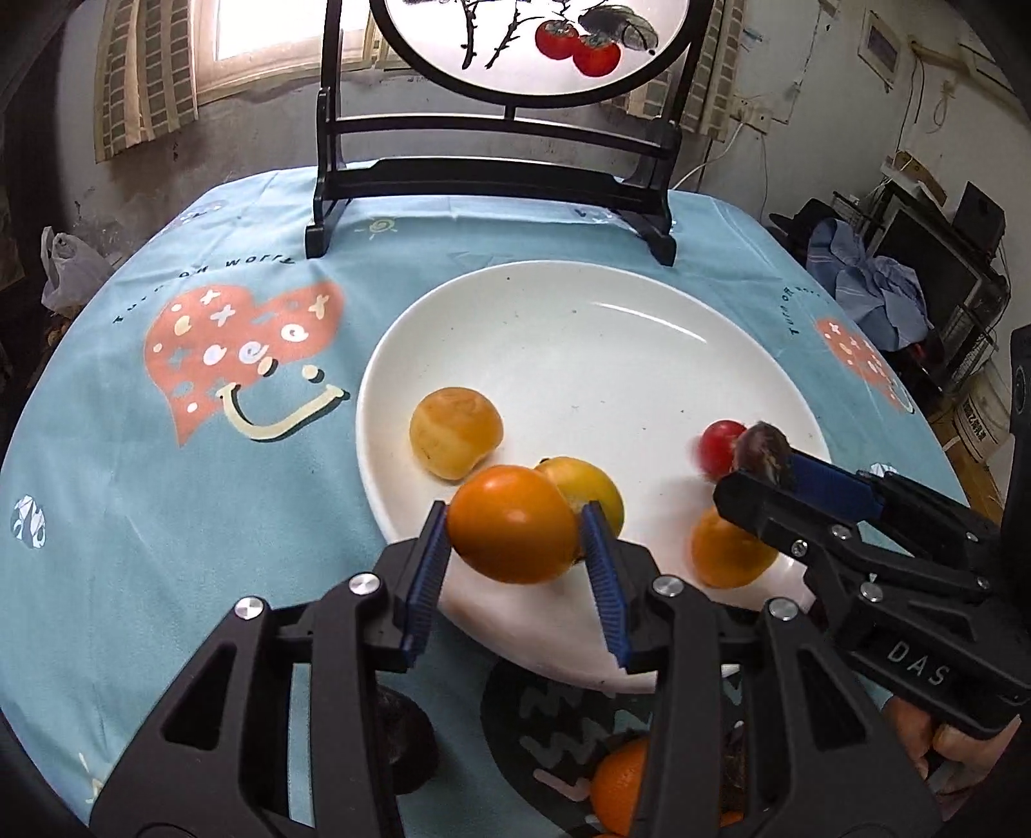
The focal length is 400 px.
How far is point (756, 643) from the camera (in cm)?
6.1
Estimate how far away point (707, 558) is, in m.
0.138
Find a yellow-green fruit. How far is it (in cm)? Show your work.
Pixel: (581, 481)
Edges: (558, 457), (621, 528)
Span in the image = √((621 − 558)² + (528 − 457)²) = 95 px
True span ≈ 3.6 cm
Depth = focal length × true span ÷ span in the image = 400 × 3.6 ÷ 95 = 15.2 cm
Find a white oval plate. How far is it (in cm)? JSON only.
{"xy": [610, 368], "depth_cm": 24.0}
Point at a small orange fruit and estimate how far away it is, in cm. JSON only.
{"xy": [510, 522], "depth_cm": 9.8}
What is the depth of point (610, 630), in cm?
7.7
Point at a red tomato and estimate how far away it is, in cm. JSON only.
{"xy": [721, 434], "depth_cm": 18.3}
